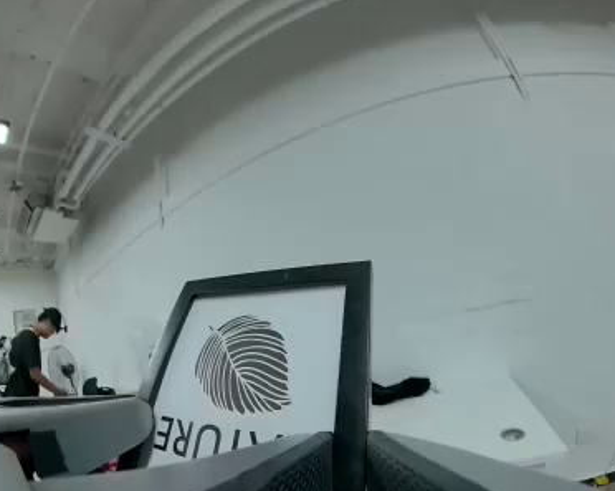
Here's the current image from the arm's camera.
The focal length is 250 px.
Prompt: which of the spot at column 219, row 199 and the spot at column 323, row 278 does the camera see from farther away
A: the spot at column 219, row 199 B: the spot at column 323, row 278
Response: A

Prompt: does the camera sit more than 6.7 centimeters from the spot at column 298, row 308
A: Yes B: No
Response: A

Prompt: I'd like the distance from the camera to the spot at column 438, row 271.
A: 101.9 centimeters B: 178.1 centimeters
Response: A

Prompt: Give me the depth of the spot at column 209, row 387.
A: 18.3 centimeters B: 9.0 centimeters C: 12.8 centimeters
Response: C

